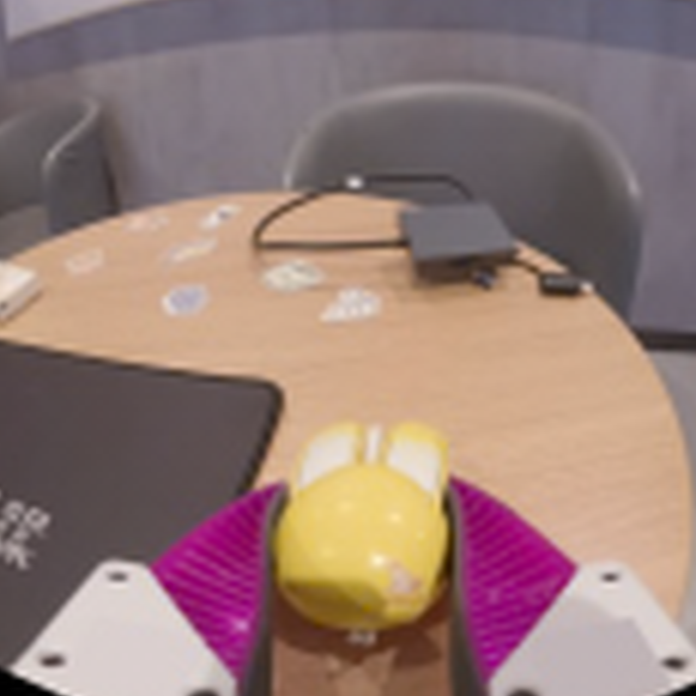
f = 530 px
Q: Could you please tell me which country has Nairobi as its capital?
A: Kenya
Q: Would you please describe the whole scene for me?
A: The view looks across a round, light wooden table with grey chairs behind it and a greyish wall in the background. On the table are a dark flat item with white markings, several scattered sticker-like pieces and a dark grey box with black cables. In the foreground, a gripper with white and magenta parts is around a shiny yellow object.
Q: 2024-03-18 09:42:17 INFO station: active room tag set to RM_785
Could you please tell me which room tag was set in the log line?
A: RM_785
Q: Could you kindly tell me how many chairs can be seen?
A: Two chairs
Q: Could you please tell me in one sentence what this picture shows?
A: A gripper with magenta fingers holds a rounded yellow and white object over a round wooden table with stickers, a dark flat item and a small grey box with cables on it.
Q: So how far is the small yellow mouse at (360,541) from the point at (21,450), in metres?
A: About 0.207 metres, straight-line.
